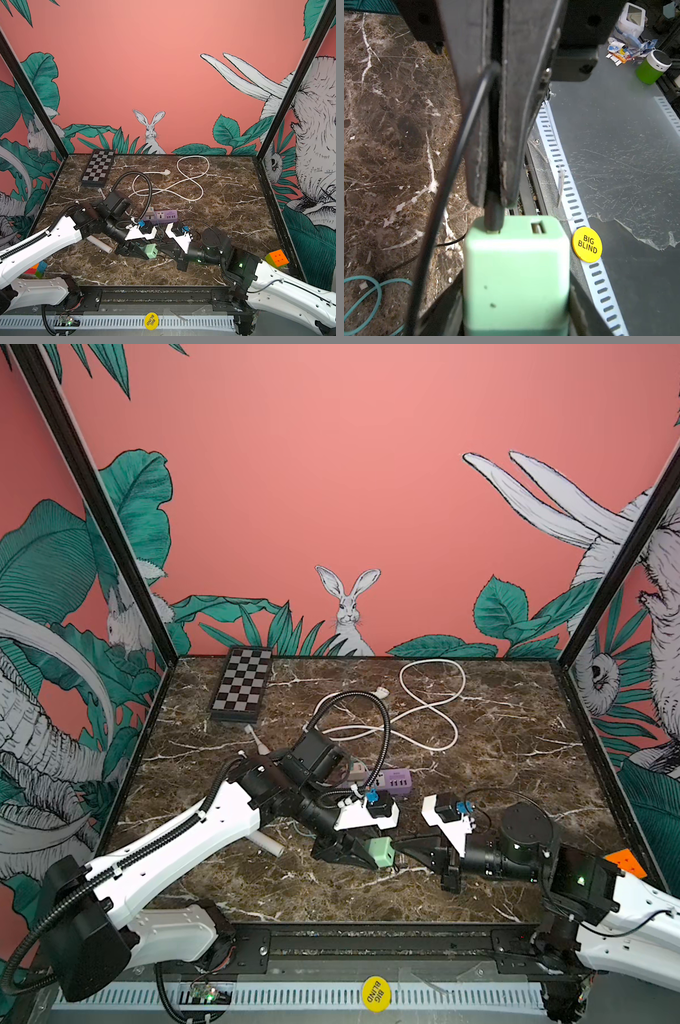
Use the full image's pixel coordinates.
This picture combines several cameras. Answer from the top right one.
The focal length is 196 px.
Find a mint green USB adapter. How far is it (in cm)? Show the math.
Location: (516, 278)
Opposite edges: (463, 280), (569, 280)
Size in pixels = 569 - 463 = 106 px
True size ≈ 3.8 cm
Depth = focal length · true size / size in pixels = 196 · 3.8 / 106 = 7.0 cm
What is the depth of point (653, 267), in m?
0.331
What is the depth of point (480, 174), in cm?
6.6
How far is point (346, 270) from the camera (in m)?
0.243
